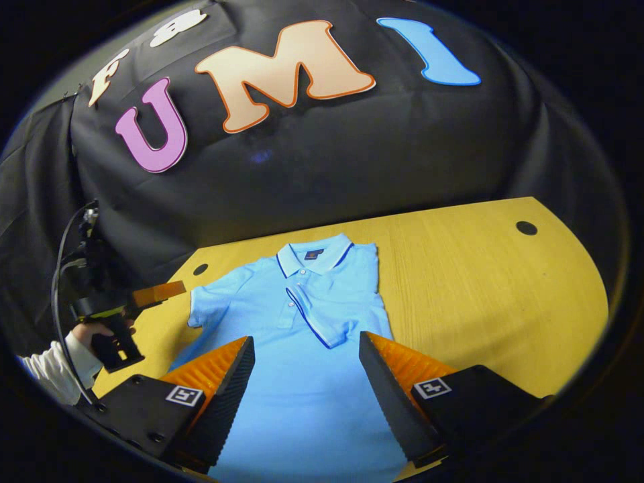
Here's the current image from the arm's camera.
Q: Check whether the distance from the camera to the light blue polo shirt at <304, 375> exceeds 30cm. Reply YES or NO.
A: NO
Q: I want to know how far the point at <415, 317> is from the camera. Reply in plain English.
A: Relative to the camera, the point at <415, 317> sits at a depth of 24.7cm.
Q: What distance separates the yellow wooden table at <477, 282> from the camera? Reply in plain English.
A: By my estimate, the yellow wooden table at <477, 282> is 25.4cm from the camera.
